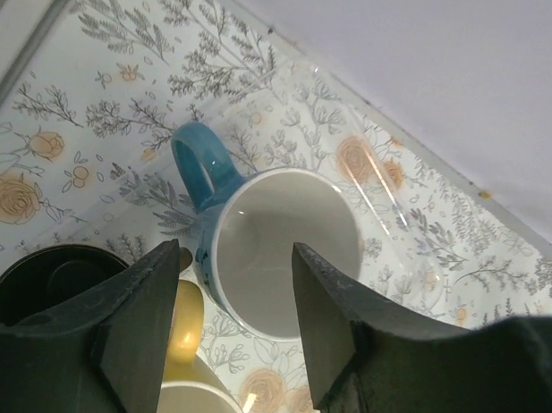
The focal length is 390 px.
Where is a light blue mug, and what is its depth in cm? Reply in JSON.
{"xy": [278, 207], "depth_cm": 22.8}
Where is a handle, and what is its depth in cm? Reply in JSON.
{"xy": [202, 155], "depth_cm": 18.6}
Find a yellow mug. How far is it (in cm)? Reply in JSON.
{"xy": [194, 392], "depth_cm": 16.7}
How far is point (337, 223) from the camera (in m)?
0.20
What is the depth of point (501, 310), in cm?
39.7
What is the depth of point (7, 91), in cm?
23.2
